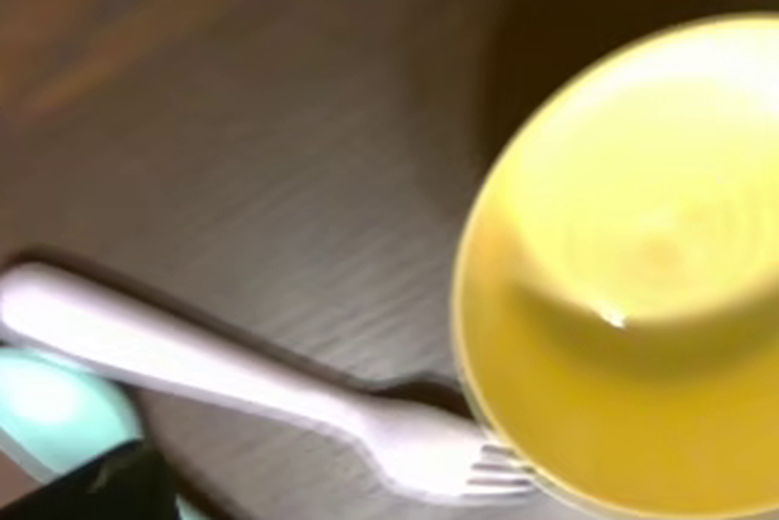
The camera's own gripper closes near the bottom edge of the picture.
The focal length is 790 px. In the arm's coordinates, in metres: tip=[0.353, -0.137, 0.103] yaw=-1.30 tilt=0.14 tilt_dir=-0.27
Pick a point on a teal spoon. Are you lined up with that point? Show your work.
Teal spoon: at (44, 409)
Where the gripper would land: (452, 285)
Gap right in the picture ≈ -0.110 m
Gap up in the picture ≈ -0.048 m
Picture right, in the arm's axes = (cos(yaw), sin(yaw)) = (cos(-1.30), sin(-1.30)) = (0.267, -0.964)
Picture up, in the arm's axes = (-sin(yaw), cos(yaw)) = (0.964, 0.267)
Move = gap right · picture right + gap up · picture up = -0.110 · (0.267, -0.964) + (-0.048) · (0.964, 0.267) = (-0.076, 0.093) m
Goal = tip + move = (0.353, -0.137) + (-0.076, 0.093) = (0.277, -0.044) m
Distance to move = √((-0.076)² + 0.093²) = 0.120 m
Lined up (within 0.02 m)? 0.120 ≥ 0.02, so no
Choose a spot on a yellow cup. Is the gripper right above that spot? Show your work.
Yellow cup: at (734, 255)
Where the gripper would land: (452, 285)
Gap right in the picture ≈ 0.076 m
Gap up in the picture ≈ -0.008 m, after correcting for the viewing angle (in raw pixels, the point is above the landing spot)
Picture right, in the arm's axes = (cos(yaw), sin(yaw)) = (cos(-1.30), sin(-1.30)) = (0.267, -0.964)
Picture up, in the arm's axes = (-sin(yaw), cos(yaw)) = (0.964, 0.267)
Move = gap right · picture right + gap up · picture up = 0.076 · (0.267, -0.964) + (-0.008) · (0.964, 0.267) = (0.013, -0.075) m
Goal = tip + move = (0.353, -0.137) + (0.013, -0.075) = (0.366, -0.212) m
Distance to move = √(0.013² + (-0.075)²) = 0.076 m
Lined up (within 0.02 m)? 0.076 ≥ 0.02, so no
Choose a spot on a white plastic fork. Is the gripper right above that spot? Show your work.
White plastic fork: at (443, 463)
Where the gripper would land: (452, 285)
Gap right in the picture ≈ -0.002 m
Gap up in the picture ≈ -0.069 m
Picture right, in the arm's axes = (cos(yaw), sin(yaw)) = (cos(-1.30), sin(-1.30)) = (0.267, -0.964)
Picture up, in the arm's axes = (-sin(yaw), cos(yaw)) = (0.964, 0.267)
Move = gap right · picture right + gap up · picture up = -0.002 · (0.267, -0.964) + (-0.069) · (0.964, 0.267) = (-0.067, -0.016) m
Goal = tip + move = (0.353, -0.137) + (-0.067, -0.016) = (0.286, -0.153) m
Distance to move = √((-0.067)² + (-0.016)²) = 0.069 m
Lined up (within 0.02 m)? 0.069 ≥ 0.02, so no
